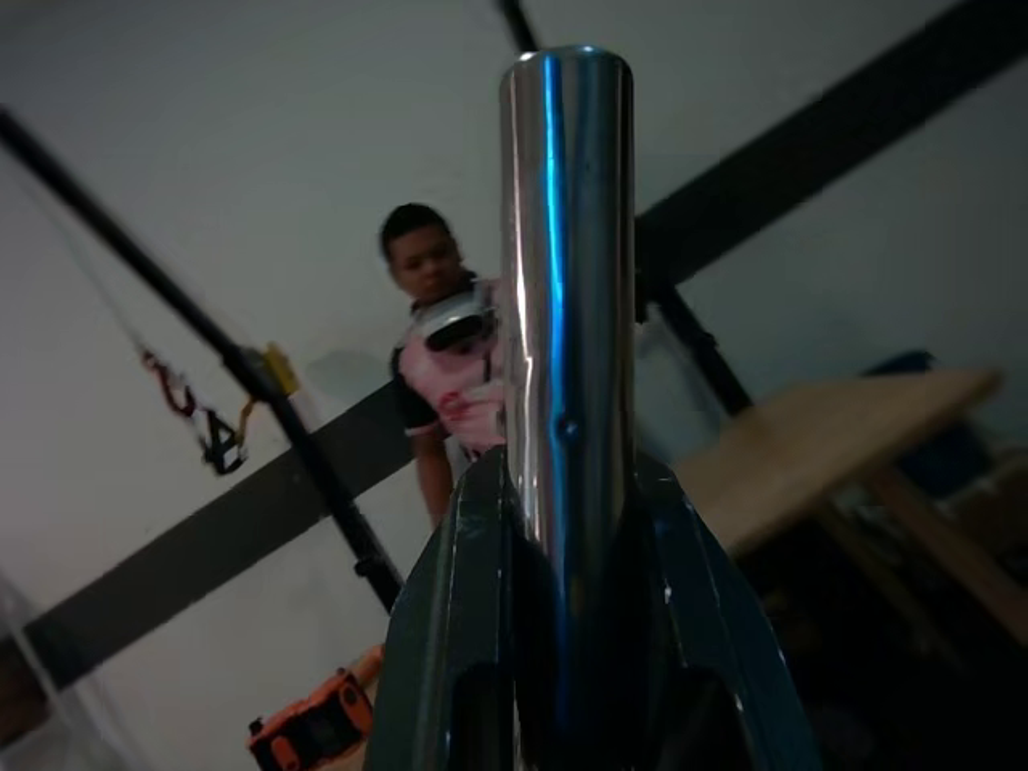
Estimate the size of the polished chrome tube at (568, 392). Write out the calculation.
Real size ≈ 8.7 cm
Edges: (566, 49), (571, 730)
Size in the image = √((571 − 566)² + (730 − 49)²) = 681 px
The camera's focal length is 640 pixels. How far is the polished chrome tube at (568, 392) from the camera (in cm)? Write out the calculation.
Depth = focal length × real size ÷ size in the image = 640 × 8.7 ÷ 681 = 8.2 cm
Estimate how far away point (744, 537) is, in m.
0.680
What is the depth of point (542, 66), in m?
0.082
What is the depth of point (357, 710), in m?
0.817
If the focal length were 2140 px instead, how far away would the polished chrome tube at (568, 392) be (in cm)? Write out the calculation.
Depth = focal length × real size ÷ size in the image = 2140 × 8.7 ÷ 681 = 27.3 cm
